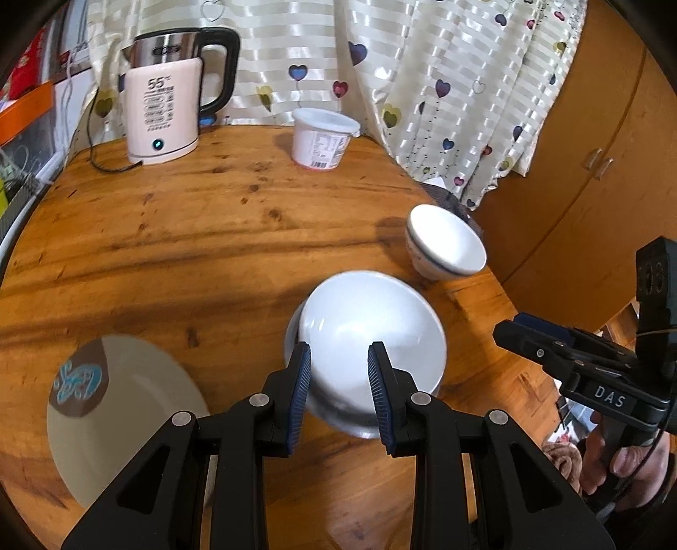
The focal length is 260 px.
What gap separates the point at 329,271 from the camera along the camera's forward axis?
0.929 ft

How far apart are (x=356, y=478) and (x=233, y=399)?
0.115m

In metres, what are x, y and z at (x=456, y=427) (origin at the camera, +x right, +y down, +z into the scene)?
(0.038, 0.045, 0.067)

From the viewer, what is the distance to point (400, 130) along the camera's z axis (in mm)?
644

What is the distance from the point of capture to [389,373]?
94 millimetres

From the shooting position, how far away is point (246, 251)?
268mm

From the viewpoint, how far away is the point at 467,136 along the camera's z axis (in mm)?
731

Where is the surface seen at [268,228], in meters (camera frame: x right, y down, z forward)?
(-0.081, -0.066, 0.299)

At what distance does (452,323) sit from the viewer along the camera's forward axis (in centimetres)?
28.7

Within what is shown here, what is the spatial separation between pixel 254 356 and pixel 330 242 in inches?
6.57

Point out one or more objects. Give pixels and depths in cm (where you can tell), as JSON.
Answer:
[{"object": "large white bowl", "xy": [372, 325], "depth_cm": 19.7}, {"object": "pink electric kettle", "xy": [163, 114], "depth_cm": 27.1}, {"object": "wooden cabinet", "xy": [593, 148]}, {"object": "lidded white tub", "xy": [321, 138], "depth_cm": 36.3}]

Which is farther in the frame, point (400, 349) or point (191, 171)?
point (191, 171)

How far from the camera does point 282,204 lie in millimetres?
332

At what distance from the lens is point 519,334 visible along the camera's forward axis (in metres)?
0.135

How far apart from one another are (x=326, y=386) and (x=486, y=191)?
1075 mm

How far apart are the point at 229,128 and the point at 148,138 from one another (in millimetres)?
217

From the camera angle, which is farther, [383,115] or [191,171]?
[383,115]

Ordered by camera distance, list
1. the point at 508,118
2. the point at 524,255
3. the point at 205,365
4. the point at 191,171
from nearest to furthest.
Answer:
the point at 205,365, the point at 191,171, the point at 508,118, the point at 524,255
